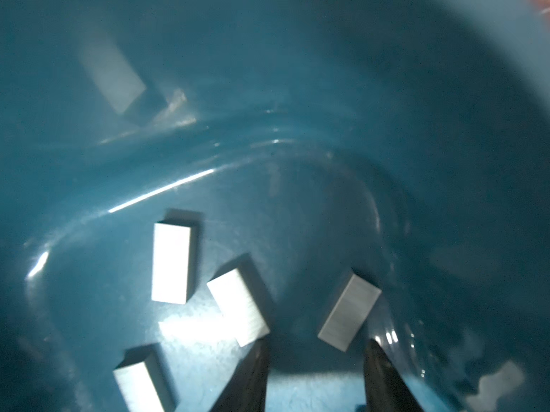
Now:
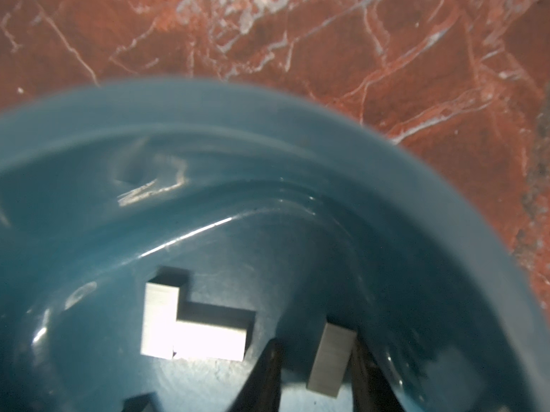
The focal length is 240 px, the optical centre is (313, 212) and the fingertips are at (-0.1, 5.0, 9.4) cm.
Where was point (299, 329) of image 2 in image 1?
[313, 285]
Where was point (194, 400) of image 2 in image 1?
[199, 352]
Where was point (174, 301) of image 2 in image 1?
[186, 242]
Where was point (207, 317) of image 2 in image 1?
[217, 267]
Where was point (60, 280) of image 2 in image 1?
[59, 218]
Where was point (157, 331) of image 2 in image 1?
[167, 275]
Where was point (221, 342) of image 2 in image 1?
[232, 291]
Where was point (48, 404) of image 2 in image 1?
[42, 351]
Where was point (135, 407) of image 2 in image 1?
[137, 357]
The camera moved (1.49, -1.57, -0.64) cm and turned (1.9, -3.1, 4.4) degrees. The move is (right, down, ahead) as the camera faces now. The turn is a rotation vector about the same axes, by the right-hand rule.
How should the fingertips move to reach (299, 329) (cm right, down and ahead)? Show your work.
Same point in image 1: (313, 285)
Lens distortion: small
With the camera's turn undone = (313, 285) rotated by (-1.9, 3.1, -4.4) degrees = (332, 293)
Disparity in y = 293 − 329 = -36 px
Pixels from centre = 293 − 212 = 81 px
Depth = (focal length × move down − pixels from centre × move ahead) / disparity = (240 × (-1.57) − 81 × (-0.64)) / (-36) = (-376.8 − (-51.84)) / (-36) = -324.96 / (-36) = 9.0 cm
Right of the camera ≈ -0.5 cm
Down from the camera ≈ 4.1 cm
Offset = (right, down, depth) − fingertips = (-0.5, 4.1, 9.0) − (-0.1, 5.0, 9.4) = (-0.4, -0.9, -0.4) cm
Between the fingers? maybe
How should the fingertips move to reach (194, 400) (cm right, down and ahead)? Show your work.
Same point in image 1: (199, 352)
Lens distortion: small, but non-square pixels can throw off triangulation
Depth ≈ 9.8 cm
Right of the camera ≈ -4.9 cm
Down from the camera ≈ 7.2 cm
Offset = (right, down, depth) − fingertips = (-4.9, 7.2, 9.8) − (-0.1, 5.0, 9.4) = (-4.8, 2.2, 0.4) cm
Between the fingers? no
